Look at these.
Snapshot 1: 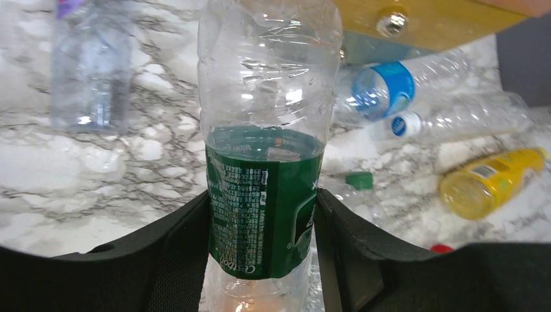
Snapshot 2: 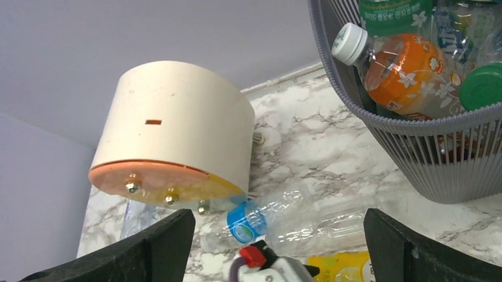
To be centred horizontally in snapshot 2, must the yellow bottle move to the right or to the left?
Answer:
left
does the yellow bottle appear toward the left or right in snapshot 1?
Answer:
right
